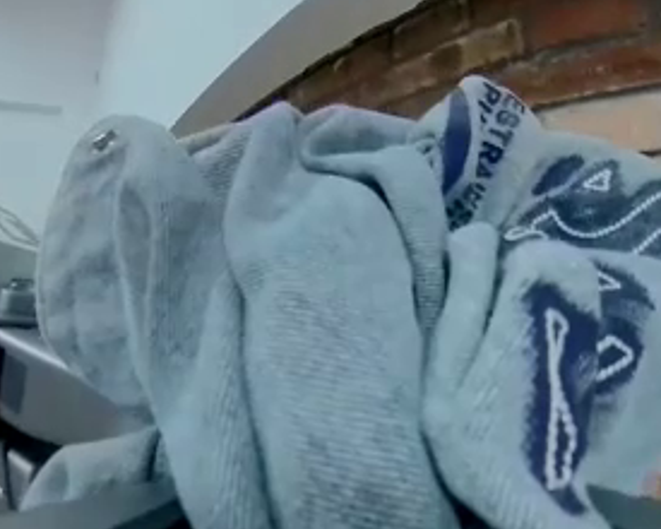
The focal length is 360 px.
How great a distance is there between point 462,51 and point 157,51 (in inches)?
26.29

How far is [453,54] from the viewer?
0.361m

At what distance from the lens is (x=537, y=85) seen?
0.960ft

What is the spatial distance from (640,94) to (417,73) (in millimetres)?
247

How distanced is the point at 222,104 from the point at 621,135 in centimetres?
57.2

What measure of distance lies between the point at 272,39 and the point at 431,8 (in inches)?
7.60

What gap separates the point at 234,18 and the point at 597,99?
0.449 meters

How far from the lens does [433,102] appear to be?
1.258 ft

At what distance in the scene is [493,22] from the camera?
0.321m

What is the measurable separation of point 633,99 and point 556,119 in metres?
0.069

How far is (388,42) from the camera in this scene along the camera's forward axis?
432 millimetres

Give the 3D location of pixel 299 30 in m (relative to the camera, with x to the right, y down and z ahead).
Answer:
(-0.041, -0.277, 0.395)

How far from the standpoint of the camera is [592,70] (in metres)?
0.252

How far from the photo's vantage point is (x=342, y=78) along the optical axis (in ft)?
1.642

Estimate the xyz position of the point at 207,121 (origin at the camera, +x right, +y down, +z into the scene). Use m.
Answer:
(-0.232, -0.270, 0.659)

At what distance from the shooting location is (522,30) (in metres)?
0.298

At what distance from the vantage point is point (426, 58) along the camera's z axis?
38.9cm

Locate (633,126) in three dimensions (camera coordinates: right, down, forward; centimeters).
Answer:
(24.2, -11.9, 22.9)
